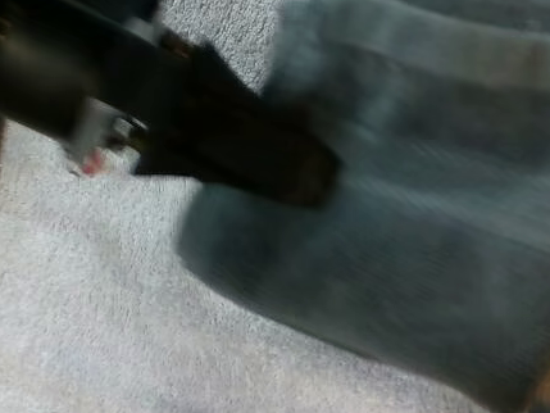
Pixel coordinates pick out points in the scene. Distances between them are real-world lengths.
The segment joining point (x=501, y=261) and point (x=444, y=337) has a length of 0.035m.
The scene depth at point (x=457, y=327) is 0.287m.
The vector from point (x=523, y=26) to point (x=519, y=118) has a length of 0.037m.
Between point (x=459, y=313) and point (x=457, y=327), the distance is 0.005m.
